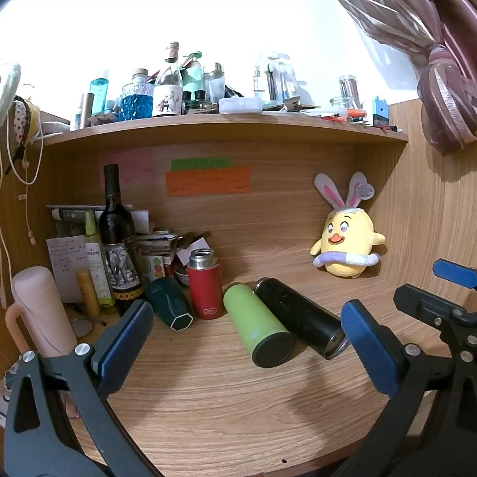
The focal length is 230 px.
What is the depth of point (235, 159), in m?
0.531
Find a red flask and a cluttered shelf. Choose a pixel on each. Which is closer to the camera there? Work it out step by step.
Red flask: pixel (205, 284), depth ≈ 38.0 cm
Cluttered shelf: pixel (232, 122), depth ≈ 30.7 cm
Depths: 30.7 < 38.0
Closer: cluttered shelf
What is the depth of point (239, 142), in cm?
52.0
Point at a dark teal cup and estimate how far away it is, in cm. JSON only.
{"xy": [169, 306], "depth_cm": 35.8}
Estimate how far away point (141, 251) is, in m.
0.421
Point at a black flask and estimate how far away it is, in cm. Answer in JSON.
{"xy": [298, 321], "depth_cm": 31.7}
